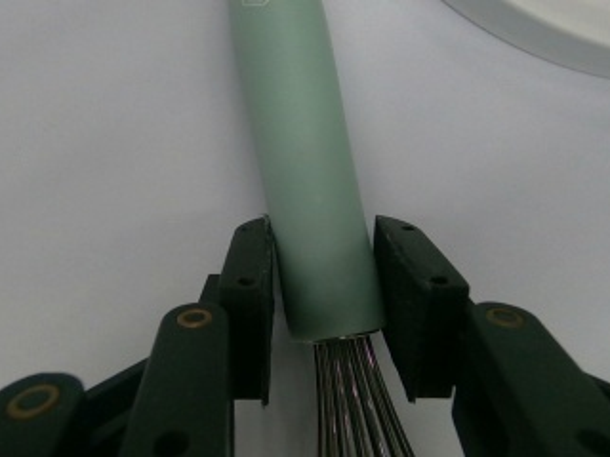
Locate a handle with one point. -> (309,143)
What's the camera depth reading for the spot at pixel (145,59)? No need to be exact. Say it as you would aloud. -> five inches
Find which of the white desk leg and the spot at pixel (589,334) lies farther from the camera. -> not visible
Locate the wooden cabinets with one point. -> not visible
